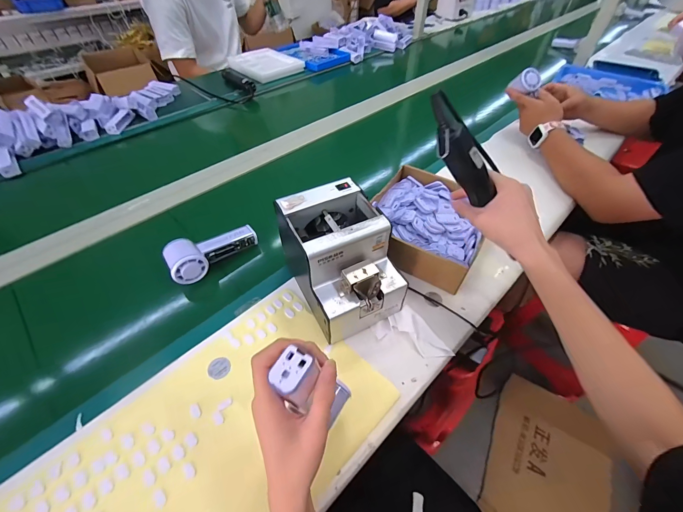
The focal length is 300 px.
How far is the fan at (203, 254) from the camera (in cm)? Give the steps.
Edge pixels: (167, 267), (255, 232)
True span ≈ 16.6 cm
Span in pixels = sqrt((255 - 167)^2 + (267 - 232)^2) = 95 px
Depth = focal length * true span / span in pixels = 300 * 16.6 / 95 = 52.4 cm
